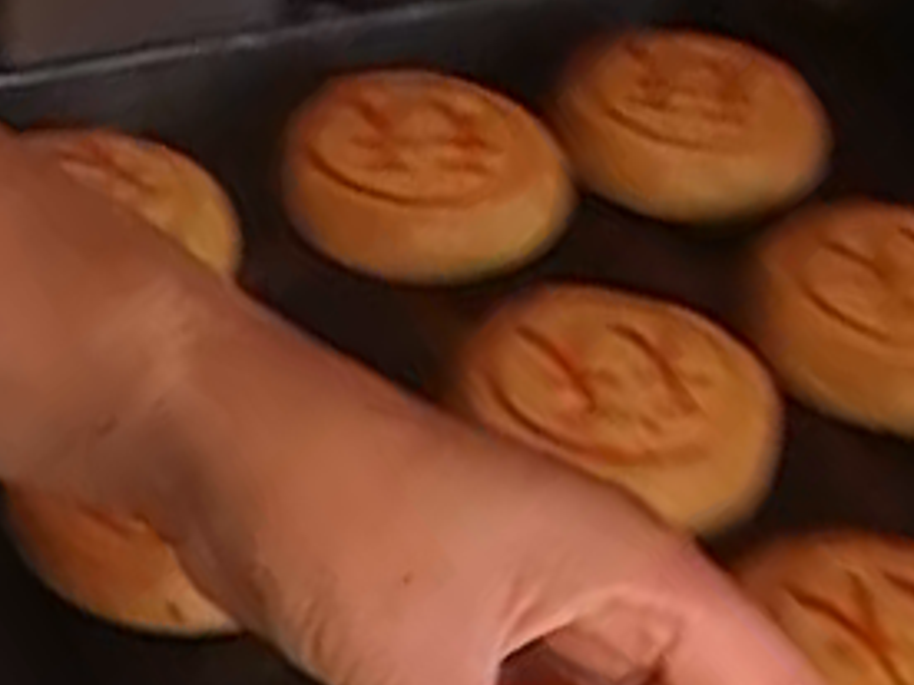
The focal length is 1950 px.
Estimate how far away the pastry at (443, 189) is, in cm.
71.0
